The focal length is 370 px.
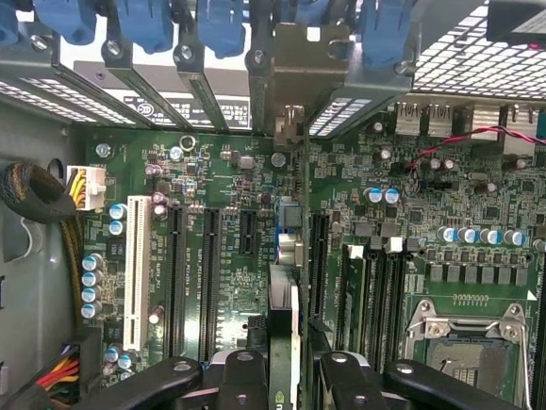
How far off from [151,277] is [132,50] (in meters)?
0.141

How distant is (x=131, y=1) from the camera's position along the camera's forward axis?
0.088 meters

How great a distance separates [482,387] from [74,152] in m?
0.277

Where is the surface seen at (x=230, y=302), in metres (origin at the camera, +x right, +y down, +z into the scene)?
(-0.025, 0.057, 0.216)

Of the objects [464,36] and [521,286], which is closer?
[464,36]

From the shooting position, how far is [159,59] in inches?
4.13

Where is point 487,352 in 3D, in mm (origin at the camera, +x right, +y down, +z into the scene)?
(130, 89, 222)

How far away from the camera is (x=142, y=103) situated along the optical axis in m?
0.153

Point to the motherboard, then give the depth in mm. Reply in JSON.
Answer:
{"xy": [410, 227], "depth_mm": 219}

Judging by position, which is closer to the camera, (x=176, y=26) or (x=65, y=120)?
(x=176, y=26)

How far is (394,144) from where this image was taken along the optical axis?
21.5cm

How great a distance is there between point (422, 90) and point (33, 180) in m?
0.181

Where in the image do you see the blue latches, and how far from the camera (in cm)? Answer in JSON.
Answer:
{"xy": [223, 14], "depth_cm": 9.2}

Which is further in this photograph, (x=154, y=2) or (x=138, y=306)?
(x=138, y=306)

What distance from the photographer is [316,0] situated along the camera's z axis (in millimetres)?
94

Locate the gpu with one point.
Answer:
(285, 312)

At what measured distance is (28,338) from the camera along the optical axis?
0.175m

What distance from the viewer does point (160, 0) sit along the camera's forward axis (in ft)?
0.297

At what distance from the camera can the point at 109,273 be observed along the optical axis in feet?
0.689

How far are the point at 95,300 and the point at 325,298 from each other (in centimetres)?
13.2
